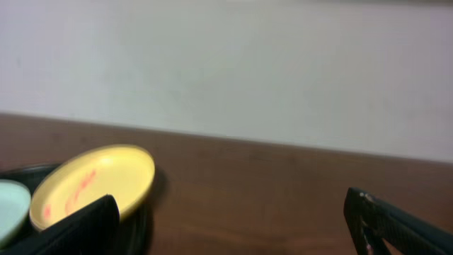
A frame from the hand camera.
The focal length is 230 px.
The side-to-side move that centers the gripper on the yellow plate near (112,170) is 8.2 in to the left.
To be level with the yellow plate near (112,170), the gripper must still advance 10.9 in.
